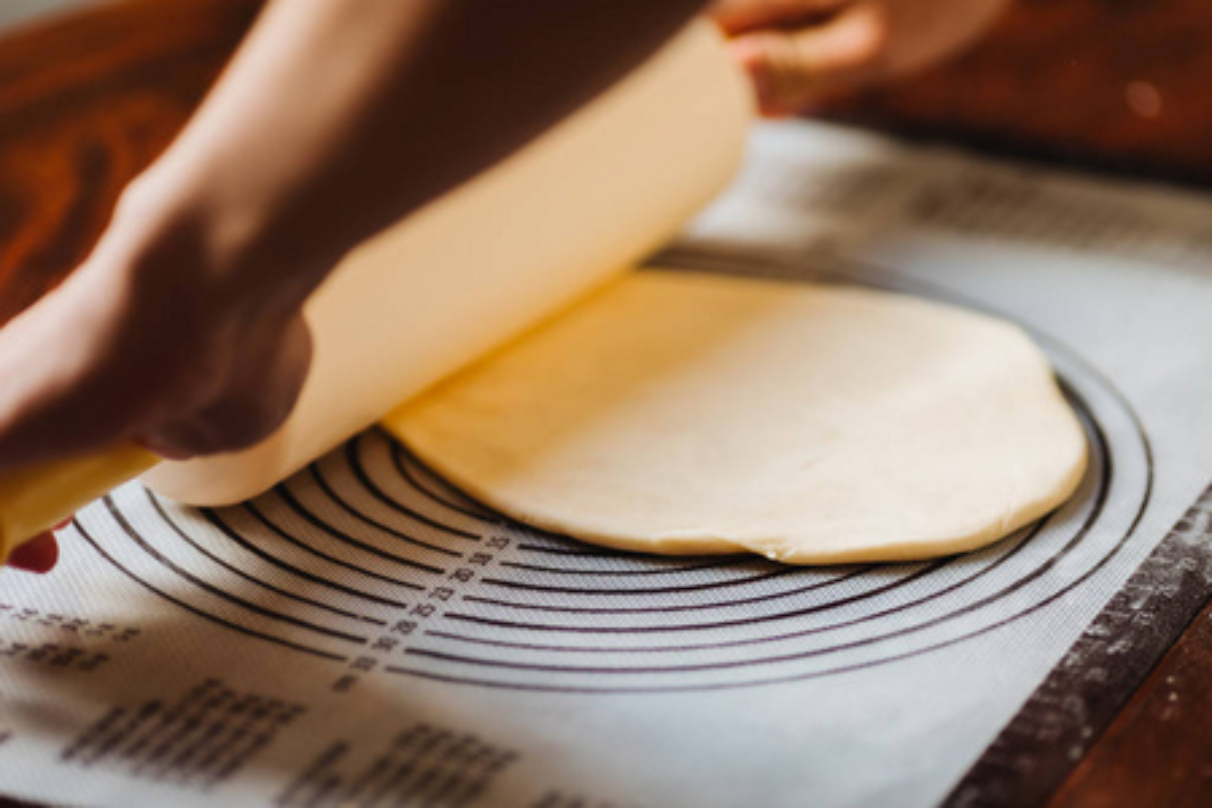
- Estimate the distance that separates the dough located at (760, 424) and the spot at pixel (997, 303). I need it in cm.
- 13.6 cm
- depth from camera for the spot at pixel (413, 28)
I need it in cm.
- 46.0 cm
- dist the spot at pixel (868, 596) to the spot at pixel (413, 28)? I need it in cm.
- 22.0 cm
- Tell me the distance from the viewpoint to the dough located at (760, 424). I need it in cm.
- 68.6 cm
- Camera-wise, the spot at pixel (152, 238) or the spot at pixel (997, 303), which is closer?
- the spot at pixel (152, 238)
- Under 140 cm from the camera, the spot at pixel (868, 596)? Return a boolean.
- true
